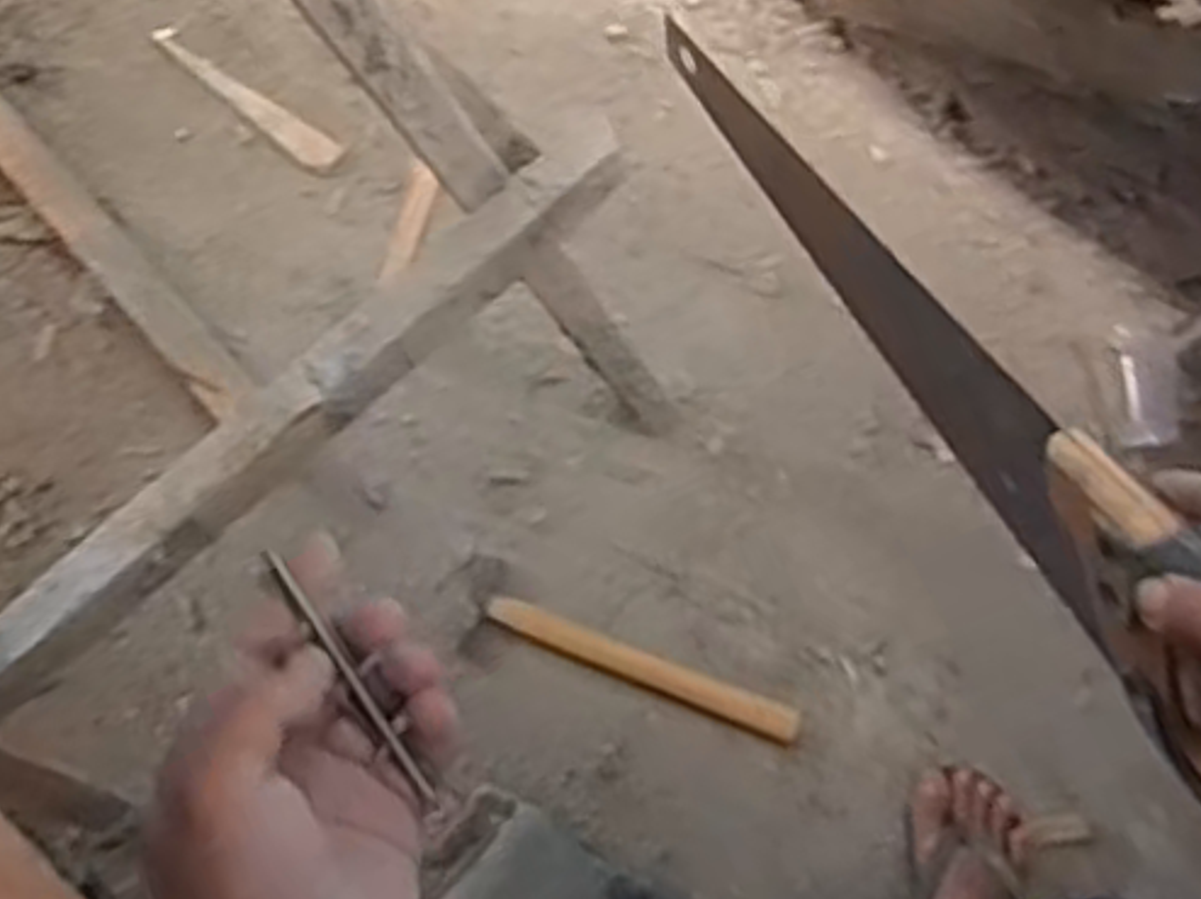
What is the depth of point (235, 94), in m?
1.583
